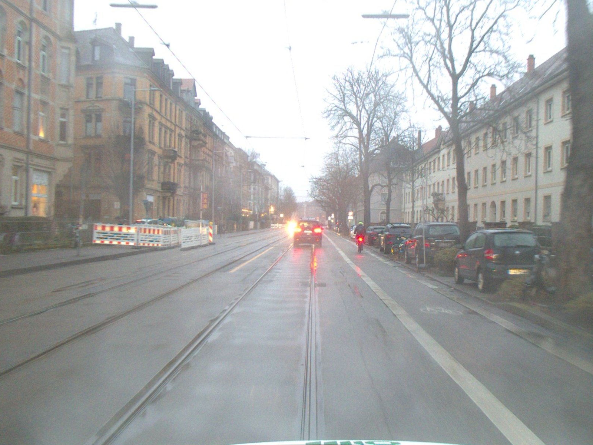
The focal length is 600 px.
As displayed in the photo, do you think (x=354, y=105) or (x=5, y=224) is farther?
(x=354, y=105)

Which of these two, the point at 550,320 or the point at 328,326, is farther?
the point at 550,320

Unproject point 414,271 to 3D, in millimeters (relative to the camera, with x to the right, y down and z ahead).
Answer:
(4534, 1791, 22909)

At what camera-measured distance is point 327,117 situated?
51.0 m

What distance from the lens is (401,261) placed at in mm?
28423

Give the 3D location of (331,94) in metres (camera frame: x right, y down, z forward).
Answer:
(3.01, -10.57, 51.63)

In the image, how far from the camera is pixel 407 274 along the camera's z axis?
810 inches

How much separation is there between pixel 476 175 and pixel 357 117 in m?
13.8

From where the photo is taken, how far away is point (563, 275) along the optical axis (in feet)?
35.5

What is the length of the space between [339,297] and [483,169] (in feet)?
142

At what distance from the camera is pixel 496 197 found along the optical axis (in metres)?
48.6

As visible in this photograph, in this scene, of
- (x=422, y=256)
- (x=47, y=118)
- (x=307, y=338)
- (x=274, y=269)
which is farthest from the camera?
(x=47, y=118)

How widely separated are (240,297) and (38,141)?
2954cm

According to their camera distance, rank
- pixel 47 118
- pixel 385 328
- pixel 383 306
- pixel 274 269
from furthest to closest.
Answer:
pixel 47 118 → pixel 274 269 → pixel 383 306 → pixel 385 328

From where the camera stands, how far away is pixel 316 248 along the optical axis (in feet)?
125

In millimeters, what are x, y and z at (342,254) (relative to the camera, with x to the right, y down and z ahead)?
(2421, 1612, 31423)

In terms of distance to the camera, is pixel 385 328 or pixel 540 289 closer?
pixel 385 328

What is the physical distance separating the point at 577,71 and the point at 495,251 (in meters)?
5.36

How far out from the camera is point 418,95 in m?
19.6

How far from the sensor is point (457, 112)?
2067 centimetres

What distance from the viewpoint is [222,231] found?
2769 inches

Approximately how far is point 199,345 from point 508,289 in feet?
26.1

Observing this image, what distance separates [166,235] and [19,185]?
30.5 feet
